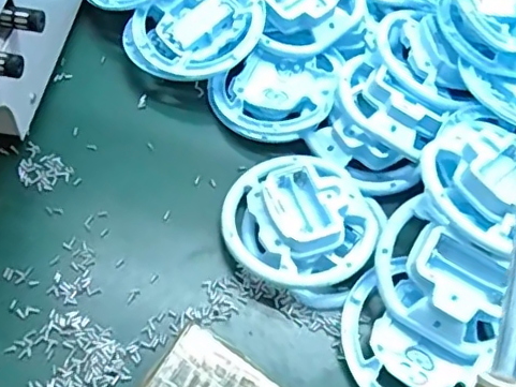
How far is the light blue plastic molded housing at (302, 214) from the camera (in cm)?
41.3
